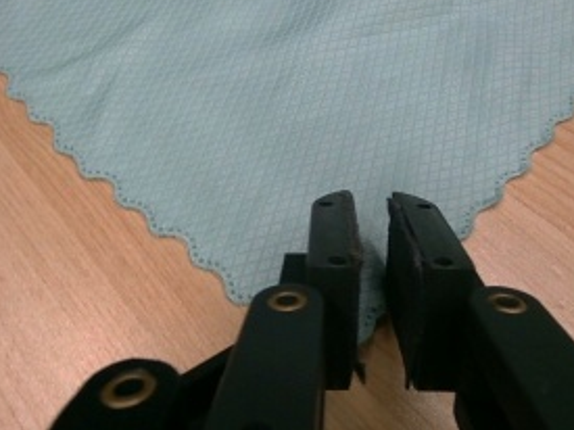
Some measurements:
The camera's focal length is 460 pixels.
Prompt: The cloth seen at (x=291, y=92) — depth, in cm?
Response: 13.9 centimeters

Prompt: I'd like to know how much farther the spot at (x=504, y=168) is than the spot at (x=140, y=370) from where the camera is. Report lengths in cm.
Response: 5.9 centimeters

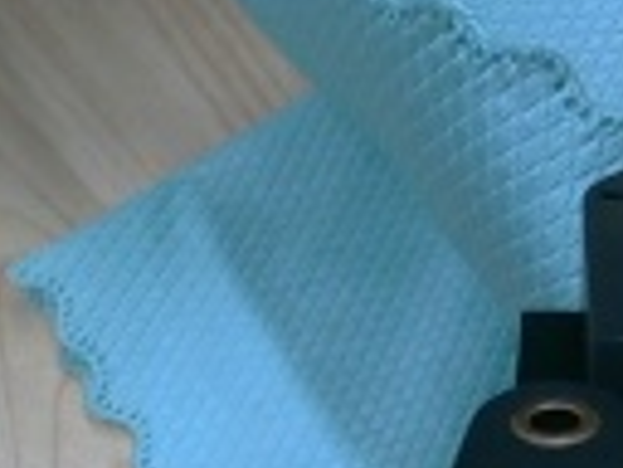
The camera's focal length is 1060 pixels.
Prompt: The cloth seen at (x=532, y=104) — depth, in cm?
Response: 11.3 centimeters

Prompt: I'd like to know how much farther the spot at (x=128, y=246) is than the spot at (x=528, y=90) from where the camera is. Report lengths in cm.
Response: 8.8 centimeters

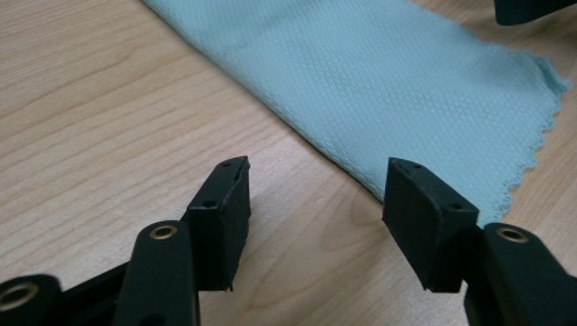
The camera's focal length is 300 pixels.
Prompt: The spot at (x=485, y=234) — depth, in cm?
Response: 6.1 centimeters

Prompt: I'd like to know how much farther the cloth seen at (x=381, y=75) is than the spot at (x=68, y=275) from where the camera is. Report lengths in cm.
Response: 5.3 centimeters

